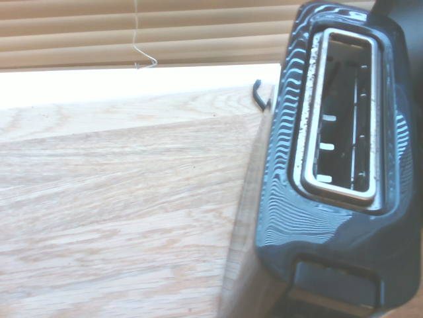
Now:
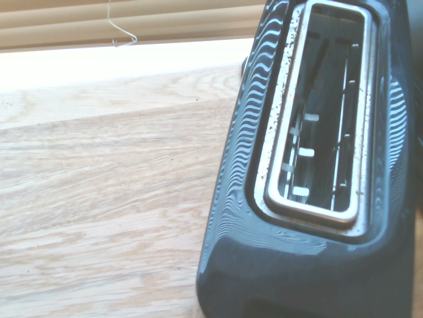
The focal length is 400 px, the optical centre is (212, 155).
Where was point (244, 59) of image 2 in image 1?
[255, 82]
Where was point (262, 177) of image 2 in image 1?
[298, 166]
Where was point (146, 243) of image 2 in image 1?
[174, 239]
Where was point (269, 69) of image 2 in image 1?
[299, 82]
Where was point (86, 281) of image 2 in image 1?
[122, 272]
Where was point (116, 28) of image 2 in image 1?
[139, 52]
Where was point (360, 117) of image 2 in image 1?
[373, 121]
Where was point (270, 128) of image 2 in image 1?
[301, 129]
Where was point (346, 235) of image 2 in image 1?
[367, 209]
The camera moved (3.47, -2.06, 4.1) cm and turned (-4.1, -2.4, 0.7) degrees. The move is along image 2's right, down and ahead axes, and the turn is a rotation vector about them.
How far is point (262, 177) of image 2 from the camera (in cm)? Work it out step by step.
In image 1: (298, 166)
Lens distortion: small
Corrected for the turn = (298, 166) rotated by (4.1, 2.4, -0.7) degrees = (316, 136)
Shift in x = 316 − 262 = 54 px
Pixels from centre = 316 − 212 = 104 px
Depth = (focal length × move right − pixels from centre × move ahead) / shift = (400 × 3.47 − 104 × 4.1) / 54 = (1388 − 426.4) / 54 = 961.6 / 54 = 17.8 cm
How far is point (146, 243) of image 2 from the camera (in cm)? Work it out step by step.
In image 1: (174, 239)
Lens distortion: small
Corrected for the turn = (174, 239) rotated by (4.1, 2.4, -0.7) degrees = (192, 210)
Shift in x = 192 − 146 = 46 px
Pixels from centre = 192 − 212 = -20 px
Depth = (focal length × move right − pixels from centre × move ahead) / shift = (400 × 3.47 − (-20) × 4.1) / 46 = (1388 − (-82)) / 46 = 1470 / 46 = 32.0 cm
